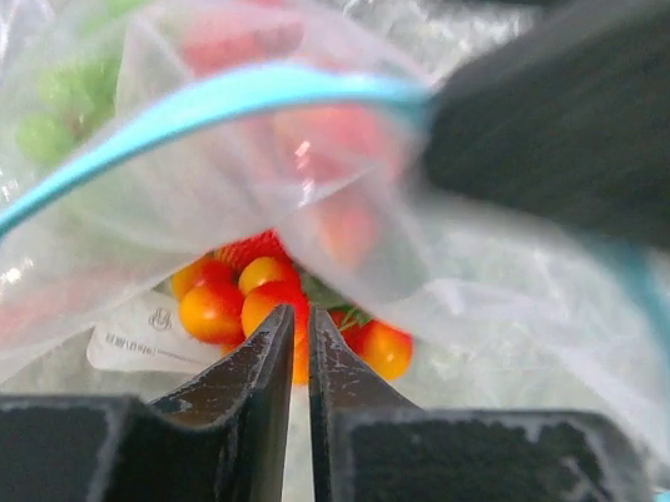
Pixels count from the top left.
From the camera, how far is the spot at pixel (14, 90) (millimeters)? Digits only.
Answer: 206
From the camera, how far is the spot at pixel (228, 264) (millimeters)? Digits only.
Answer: 191
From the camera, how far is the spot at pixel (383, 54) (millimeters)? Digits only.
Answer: 313
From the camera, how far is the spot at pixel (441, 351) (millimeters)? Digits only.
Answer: 261
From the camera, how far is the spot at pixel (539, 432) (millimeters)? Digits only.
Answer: 33
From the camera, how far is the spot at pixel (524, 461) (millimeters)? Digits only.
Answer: 31
